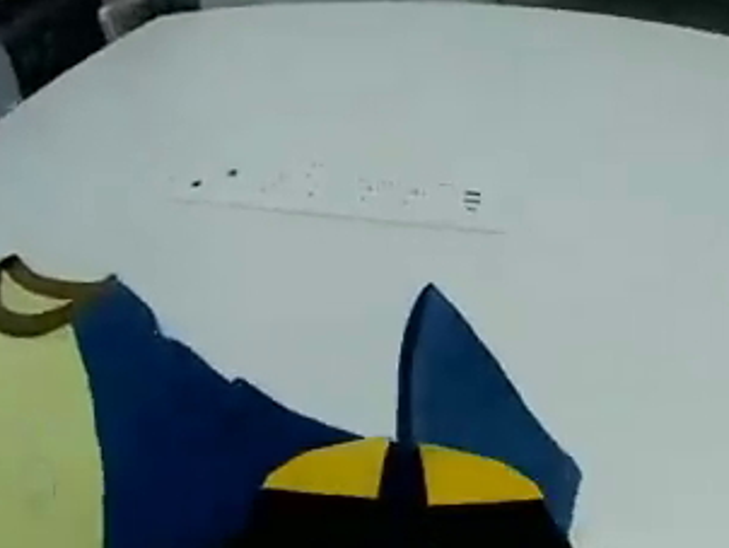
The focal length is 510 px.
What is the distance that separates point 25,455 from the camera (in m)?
0.228

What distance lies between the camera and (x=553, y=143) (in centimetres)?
41.9

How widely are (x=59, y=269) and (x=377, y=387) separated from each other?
0.877 ft

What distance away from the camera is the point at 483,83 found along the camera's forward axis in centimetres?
51.9

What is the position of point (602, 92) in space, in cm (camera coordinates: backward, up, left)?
(-49.3, 19.5, -26.3)

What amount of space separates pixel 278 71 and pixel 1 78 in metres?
1.789

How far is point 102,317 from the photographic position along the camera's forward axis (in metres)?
0.299

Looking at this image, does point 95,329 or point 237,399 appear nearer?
point 237,399

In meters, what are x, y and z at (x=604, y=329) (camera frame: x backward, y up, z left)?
(-0.270, -0.035, -0.137)

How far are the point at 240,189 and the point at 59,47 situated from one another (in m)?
2.033

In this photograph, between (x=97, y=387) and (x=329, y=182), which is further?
(x=329, y=182)

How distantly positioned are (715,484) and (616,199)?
23.2 centimetres

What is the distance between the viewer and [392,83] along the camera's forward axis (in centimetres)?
53.6

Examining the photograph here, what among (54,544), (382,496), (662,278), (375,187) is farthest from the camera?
(375,187)

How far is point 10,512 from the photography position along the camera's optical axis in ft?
0.661

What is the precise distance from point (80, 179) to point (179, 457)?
0.336 meters

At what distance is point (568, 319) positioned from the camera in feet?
0.915

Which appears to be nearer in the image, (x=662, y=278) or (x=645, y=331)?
(x=645, y=331)

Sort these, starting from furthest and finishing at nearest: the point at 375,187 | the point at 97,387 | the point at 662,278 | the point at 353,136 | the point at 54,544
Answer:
the point at 353,136 → the point at 375,187 → the point at 662,278 → the point at 97,387 → the point at 54,544

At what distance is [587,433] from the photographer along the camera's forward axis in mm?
226

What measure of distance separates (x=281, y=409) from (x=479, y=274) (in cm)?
14.7

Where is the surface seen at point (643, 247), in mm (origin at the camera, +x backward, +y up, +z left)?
(-314, 14, -191)

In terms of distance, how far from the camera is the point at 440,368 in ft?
0.451
